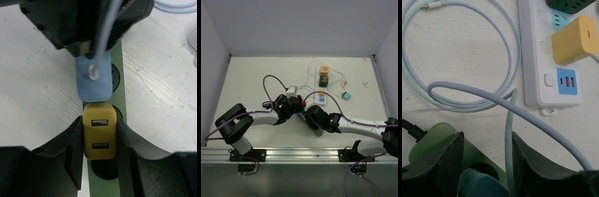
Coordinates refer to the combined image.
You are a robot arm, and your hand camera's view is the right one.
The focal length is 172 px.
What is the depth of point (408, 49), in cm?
16.9
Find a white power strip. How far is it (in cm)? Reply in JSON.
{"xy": [530, 66], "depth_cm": 21.0}
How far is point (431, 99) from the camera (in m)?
0.174
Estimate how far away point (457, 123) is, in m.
0.183
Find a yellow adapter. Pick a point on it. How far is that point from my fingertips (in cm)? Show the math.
Where the fingertips would meet: at (486, 135), depth ≈ 14.8 cm
Yellow adapter: at (574, 40), depth ≈ 18.6 cm
Ahead = object depth - fingertip depth = 18.6 - 14.8 = 3.8 cm
Right of the fingertips ≈ 9.4 cm
Down from the fingertips ≈ -9.8 cm
Total distance = √(ahead² + right² + down²) = √(3.8² + 9.4² + (-9.8)²) = 14.1 cm
